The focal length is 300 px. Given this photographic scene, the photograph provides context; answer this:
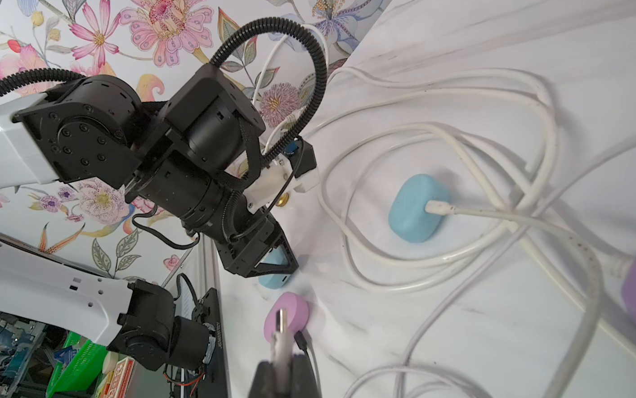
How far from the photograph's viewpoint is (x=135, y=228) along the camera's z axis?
64.9cm

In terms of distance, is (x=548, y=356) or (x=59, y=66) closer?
(x=548, y=356)

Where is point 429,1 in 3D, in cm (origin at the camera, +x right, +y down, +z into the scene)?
(15.5, -26.6, 47.9)

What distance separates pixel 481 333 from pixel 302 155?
0.21 meters

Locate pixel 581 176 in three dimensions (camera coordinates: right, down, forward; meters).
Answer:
(0.175, -0.013, 0.237)

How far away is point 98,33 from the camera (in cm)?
47.5

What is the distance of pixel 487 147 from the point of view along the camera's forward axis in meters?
0.29

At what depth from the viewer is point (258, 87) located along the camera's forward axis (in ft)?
2.03

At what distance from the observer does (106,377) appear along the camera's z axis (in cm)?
65.7

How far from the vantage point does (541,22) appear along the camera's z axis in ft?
1.07

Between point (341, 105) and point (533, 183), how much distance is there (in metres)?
0.33

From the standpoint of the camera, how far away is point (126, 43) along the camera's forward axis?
0.50 meters

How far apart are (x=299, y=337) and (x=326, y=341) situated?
0.03 m

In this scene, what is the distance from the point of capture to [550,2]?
329 mm

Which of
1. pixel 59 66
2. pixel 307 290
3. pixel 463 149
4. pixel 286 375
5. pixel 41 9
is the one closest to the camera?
pixel 286 375

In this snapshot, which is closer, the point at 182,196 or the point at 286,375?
the point at 286,375

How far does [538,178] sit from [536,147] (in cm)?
3.6
